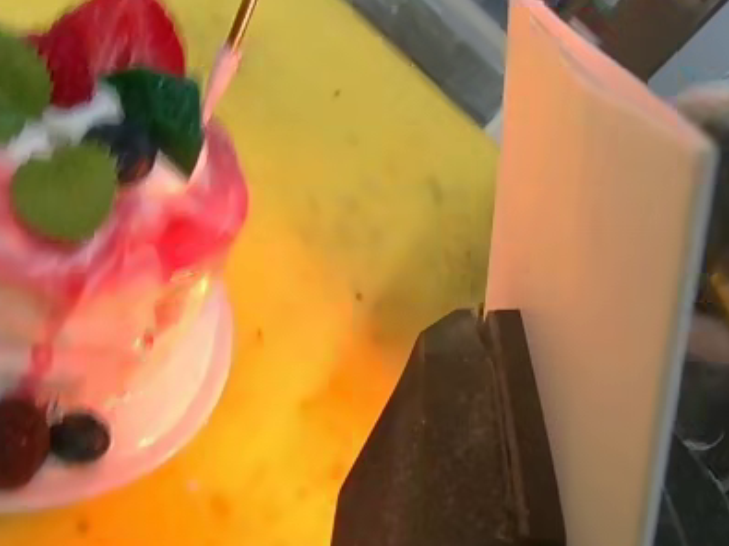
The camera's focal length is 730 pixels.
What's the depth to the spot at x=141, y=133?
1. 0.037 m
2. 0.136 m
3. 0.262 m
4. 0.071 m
2.
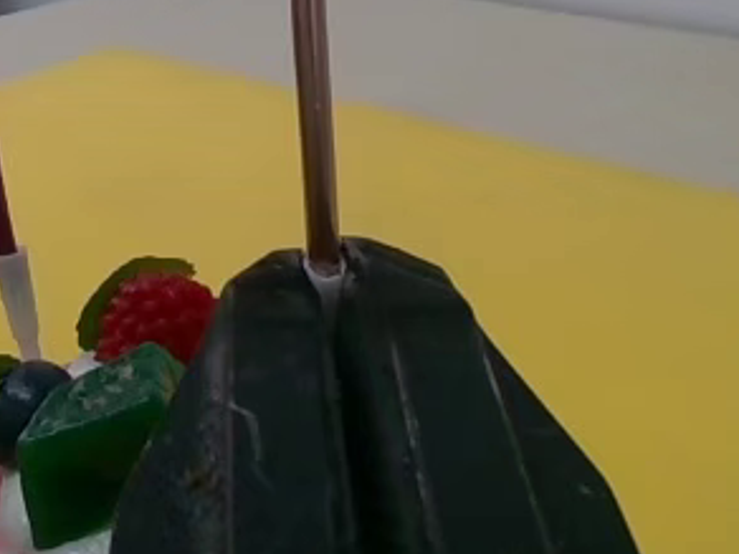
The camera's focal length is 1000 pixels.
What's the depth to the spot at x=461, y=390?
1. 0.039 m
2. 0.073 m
2.
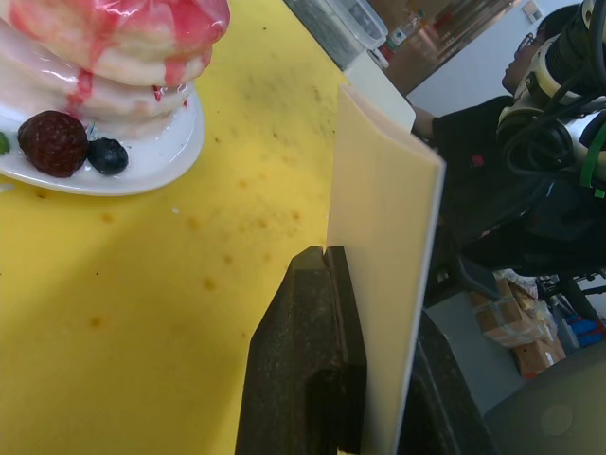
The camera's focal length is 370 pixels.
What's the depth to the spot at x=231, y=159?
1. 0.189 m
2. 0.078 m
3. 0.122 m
1.
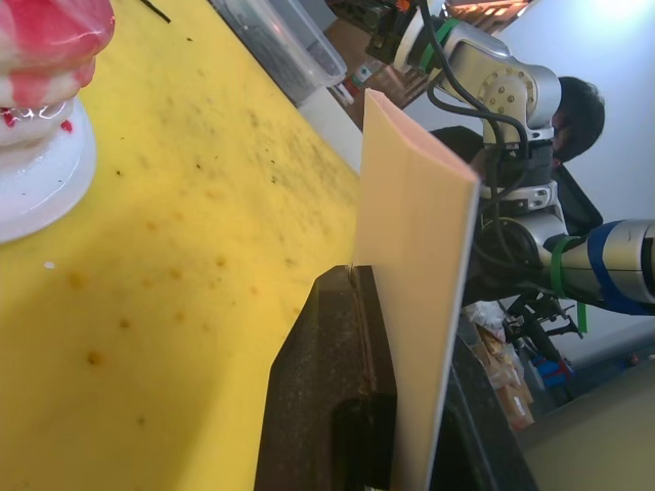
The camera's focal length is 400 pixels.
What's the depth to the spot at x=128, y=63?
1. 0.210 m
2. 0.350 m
1.
